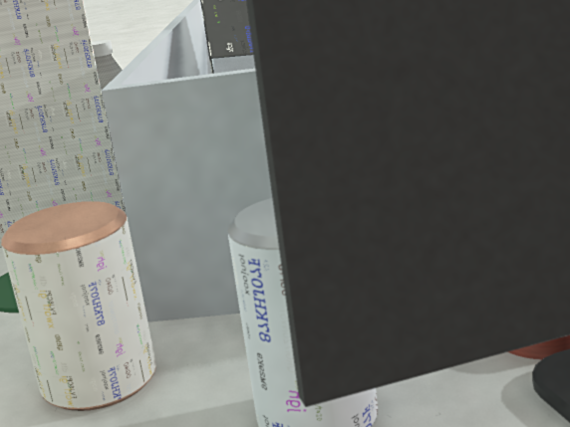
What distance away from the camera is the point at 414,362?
1.105 ft

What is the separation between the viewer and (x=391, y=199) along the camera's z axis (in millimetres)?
311

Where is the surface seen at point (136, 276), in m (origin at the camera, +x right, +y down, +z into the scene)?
(-0.090, 0.038, 0.491)

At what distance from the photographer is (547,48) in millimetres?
311

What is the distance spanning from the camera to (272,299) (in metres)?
0.395

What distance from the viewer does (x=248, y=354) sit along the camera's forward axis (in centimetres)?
42.7

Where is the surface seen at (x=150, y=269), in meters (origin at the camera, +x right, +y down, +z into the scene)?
(-0.094, 0.039, 0.572)

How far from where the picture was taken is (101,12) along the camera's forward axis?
284.1 centimetres

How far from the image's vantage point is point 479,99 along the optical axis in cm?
30.9

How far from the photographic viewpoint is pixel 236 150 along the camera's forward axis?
0.541 meters

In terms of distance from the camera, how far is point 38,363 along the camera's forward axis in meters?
0.483

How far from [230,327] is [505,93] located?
306 mm

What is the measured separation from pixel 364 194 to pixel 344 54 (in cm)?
5.3

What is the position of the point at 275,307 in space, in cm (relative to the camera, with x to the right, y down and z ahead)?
(-0.5, 4.5, 39.6)
